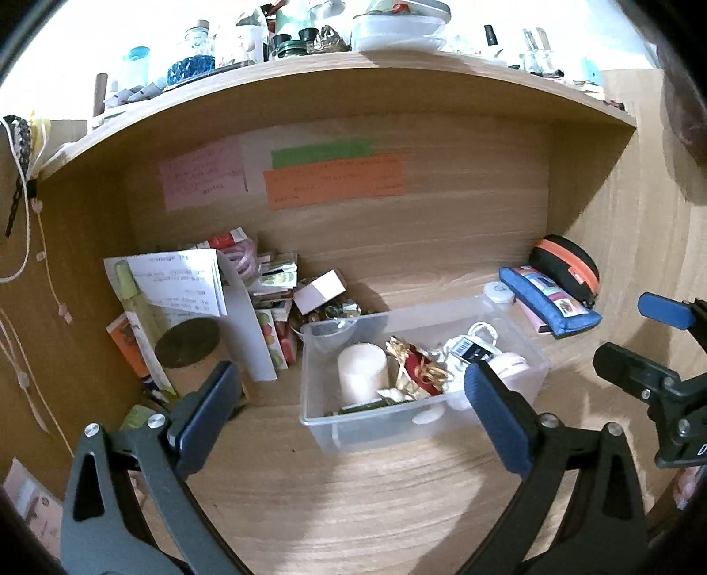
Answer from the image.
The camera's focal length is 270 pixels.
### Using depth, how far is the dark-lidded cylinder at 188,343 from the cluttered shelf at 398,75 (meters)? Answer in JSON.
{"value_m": 0.340}

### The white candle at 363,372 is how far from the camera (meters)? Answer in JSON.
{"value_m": 0.273}

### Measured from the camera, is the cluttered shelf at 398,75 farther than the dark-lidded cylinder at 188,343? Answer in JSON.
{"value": false}

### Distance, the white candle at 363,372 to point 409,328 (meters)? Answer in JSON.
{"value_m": 0.126}

